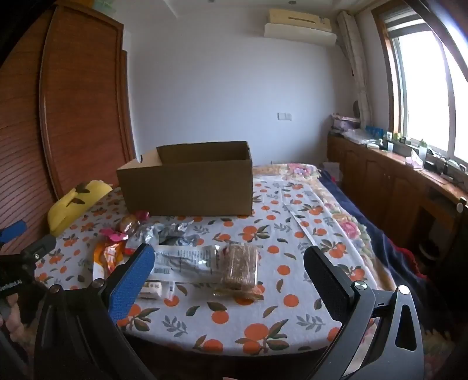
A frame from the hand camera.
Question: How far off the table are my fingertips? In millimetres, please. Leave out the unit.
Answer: 124

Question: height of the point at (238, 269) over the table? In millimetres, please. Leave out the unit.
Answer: 25

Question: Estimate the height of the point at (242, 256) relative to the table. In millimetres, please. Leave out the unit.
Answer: 26

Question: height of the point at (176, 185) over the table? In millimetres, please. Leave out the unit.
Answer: 79

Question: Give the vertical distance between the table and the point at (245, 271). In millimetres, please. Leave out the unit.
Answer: 24

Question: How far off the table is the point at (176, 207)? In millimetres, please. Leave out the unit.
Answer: 25

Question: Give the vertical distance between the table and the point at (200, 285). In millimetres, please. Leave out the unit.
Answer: 0

